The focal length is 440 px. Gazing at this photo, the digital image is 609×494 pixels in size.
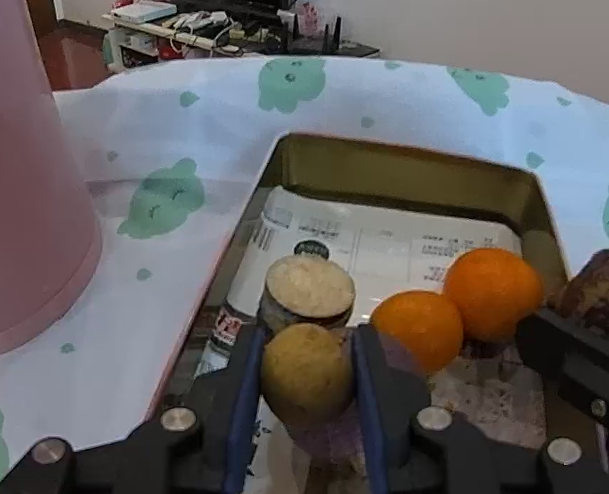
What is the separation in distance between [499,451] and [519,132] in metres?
0.25

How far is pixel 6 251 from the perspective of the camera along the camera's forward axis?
16.3 cm

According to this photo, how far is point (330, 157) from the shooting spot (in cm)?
24.3

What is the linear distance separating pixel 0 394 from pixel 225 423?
0.16 m

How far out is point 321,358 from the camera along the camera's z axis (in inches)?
4.15

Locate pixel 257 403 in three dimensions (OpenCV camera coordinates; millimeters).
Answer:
(-12, 39, 102)

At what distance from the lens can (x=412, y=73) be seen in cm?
27.4

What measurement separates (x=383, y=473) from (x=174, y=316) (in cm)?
15.1

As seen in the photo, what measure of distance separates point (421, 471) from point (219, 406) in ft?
0.14

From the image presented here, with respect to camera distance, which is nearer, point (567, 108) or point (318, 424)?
point (318, 424)

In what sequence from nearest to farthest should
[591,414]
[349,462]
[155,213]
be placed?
[591,414], [349,462], [155,213]

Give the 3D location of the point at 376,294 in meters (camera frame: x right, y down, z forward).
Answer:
(0.036, 0.024, 0.213)

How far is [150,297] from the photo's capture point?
209 mm

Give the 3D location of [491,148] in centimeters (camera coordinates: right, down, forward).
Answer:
(12.5, -6.5, 26.4)

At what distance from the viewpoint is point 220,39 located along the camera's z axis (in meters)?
1.45

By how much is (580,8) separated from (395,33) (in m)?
0.65

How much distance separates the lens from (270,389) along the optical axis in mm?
106

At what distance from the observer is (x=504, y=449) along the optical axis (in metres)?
0.07

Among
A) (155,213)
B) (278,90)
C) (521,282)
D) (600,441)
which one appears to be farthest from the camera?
(278,90)

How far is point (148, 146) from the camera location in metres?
0.26

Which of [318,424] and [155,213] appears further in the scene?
[155,213]

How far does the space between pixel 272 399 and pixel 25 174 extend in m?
0.15

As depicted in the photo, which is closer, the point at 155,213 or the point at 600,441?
the point at 600,441
